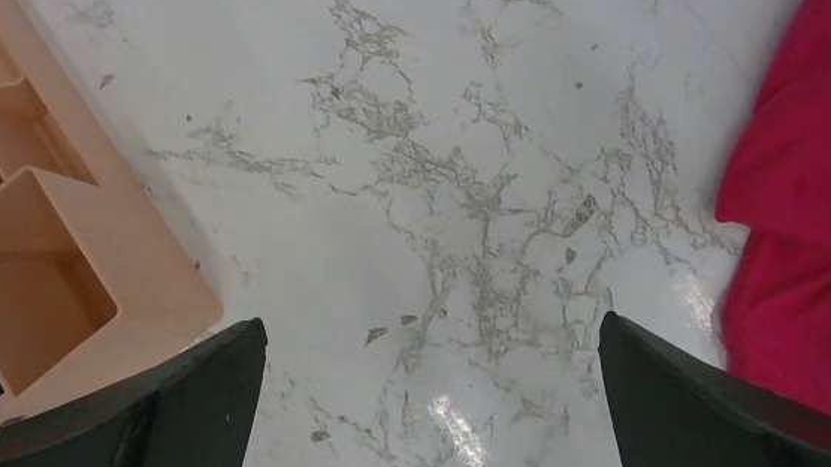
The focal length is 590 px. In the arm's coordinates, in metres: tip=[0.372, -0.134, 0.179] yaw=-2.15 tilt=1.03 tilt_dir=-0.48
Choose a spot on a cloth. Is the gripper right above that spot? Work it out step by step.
Cloth: pixel (813, 328)
Where the gripper would land: (486, 338)
Offset right in the picture ≈ 0.155 m
Offset up in the picture ≈ 0.002 m
Picture right, in the arm's axes = (cos(yaw), sin(yaw)) = (cos(-2.15), sin(-2.15)) = (-0.547, -0.837)
Picture up, in the arm's axes = (-sin(yaw), cos(yaw)) = (0.837, -0.547)
Move = offset right × picture right + offset up × picture up = 0.155 × (-0.547, -0.837) + 0.002 × (0.837, -0.547) = (-0.083, -0.131) m
Target = tip + move = (0.372, -0.134) + (-0.083, -0.131) = (0.289, -0.265) m
Distance to move = √((-0.083)² + (-0.131)²) = 0.155 m
Lined up (within 0.02 m)? 0.155 ≥ 0.02, so no
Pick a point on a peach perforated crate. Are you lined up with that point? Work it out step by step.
Peach perforated crate: pixel (76, 291)
Where the gripper would land: (486, 338)
Offset right in the picture ≈ -0.229 m
Offset up in the picture ≈ 0.028 m
Picture right, in the arm's axes = (cos(yaw), sin(yaw)) = (cos(-2.15), sin(-2.15)) = (-0.547, -0.837)
Picture up, in the arm's axes = (-sin(yaw), cos(yaw)) = (0.837, -0.547)
Move = offset right × picture right + offset up × picture up = -0.229 × (-0.547, -0.837) + 0.028 × (0.837, -0.547) = (0.149, 0.176) m
Target = tip + move = (0.372, -0.134) + (0.149, 0.176) = (0.521, 0.042) m
Distance to move = √(0.149² + 0.176²) = 0.231 m
Lined up (within 0.02 m)? 0.231 ≥ 0.02, so no
